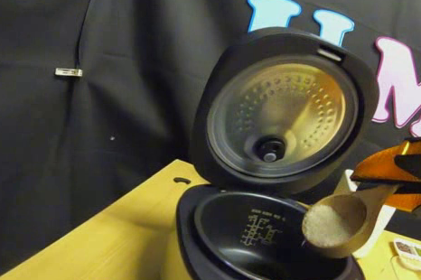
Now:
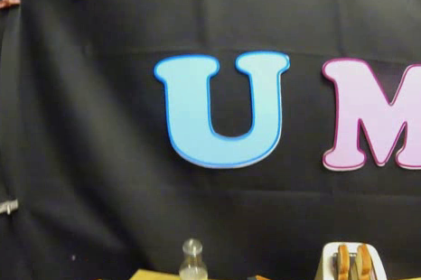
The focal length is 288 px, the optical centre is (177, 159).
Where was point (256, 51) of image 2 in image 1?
[331, 11]
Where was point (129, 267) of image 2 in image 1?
[167, 154]
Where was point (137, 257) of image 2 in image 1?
[178, 146]
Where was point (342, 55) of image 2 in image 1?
[393, 37]
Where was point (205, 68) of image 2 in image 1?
[289, 9]
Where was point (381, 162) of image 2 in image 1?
[399, 124]
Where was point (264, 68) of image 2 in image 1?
[333, 24]
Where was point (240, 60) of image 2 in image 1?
[317, 13]
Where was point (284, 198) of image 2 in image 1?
hidden
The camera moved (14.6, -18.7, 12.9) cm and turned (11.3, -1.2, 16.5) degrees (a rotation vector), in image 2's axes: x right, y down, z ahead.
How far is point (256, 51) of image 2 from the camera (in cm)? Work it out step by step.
In image 1: (331, 11)
Lens distortion: too large to triangulate
Depth ≈ 63.4 cm
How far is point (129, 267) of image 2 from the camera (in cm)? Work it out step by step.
In image 1: (167, 154)
Lens distortion: too large to triangulate
Depth ≈ 80.5 cm
